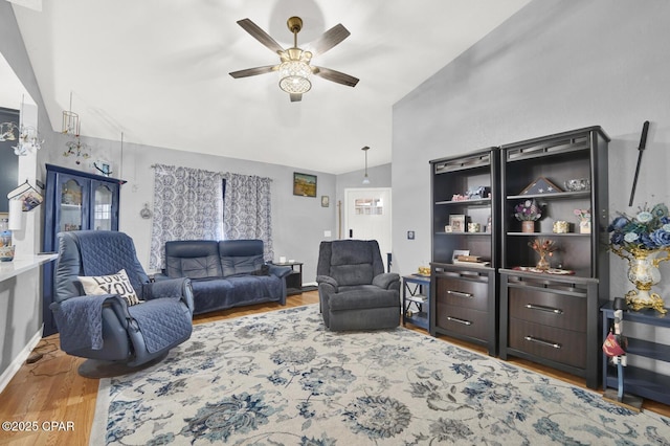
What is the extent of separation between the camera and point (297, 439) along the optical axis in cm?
161

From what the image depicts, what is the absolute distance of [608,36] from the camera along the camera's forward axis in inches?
95.8

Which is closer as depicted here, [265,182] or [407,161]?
[407,161]

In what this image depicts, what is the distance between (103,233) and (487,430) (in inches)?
136

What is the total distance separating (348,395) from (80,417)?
164 centimetres

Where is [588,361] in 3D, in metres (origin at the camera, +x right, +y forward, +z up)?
(1.84, 2.18, -1.00)

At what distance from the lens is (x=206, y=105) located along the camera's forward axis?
12.5 ft

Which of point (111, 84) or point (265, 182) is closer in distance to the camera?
point (111, 84)

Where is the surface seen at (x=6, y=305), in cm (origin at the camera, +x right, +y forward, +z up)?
(-244, 224, -61)

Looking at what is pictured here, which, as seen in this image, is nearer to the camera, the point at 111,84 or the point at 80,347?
the point at 80,347

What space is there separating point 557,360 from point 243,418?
7.70 feet

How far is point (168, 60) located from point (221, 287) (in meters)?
2.69

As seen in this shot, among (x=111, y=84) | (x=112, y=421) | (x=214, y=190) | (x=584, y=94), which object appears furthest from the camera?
(x=214, y=190)

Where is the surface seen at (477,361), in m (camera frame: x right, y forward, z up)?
(1.23, 2.59, -1.20)

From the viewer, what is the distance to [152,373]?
2.36 metres

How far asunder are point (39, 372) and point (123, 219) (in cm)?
242

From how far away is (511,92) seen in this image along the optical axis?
118 inches

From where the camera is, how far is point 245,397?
2.01 m

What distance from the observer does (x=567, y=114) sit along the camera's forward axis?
2637 millimetres

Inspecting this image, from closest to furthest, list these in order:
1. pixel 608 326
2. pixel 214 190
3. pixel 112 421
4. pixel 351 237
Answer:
pixel 112 421 → pixel 608 326 → pixel 214 190 → pixel 351 237

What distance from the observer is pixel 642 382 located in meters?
2.02

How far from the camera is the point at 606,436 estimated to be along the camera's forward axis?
5.37 feet

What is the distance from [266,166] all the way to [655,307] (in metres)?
5.30
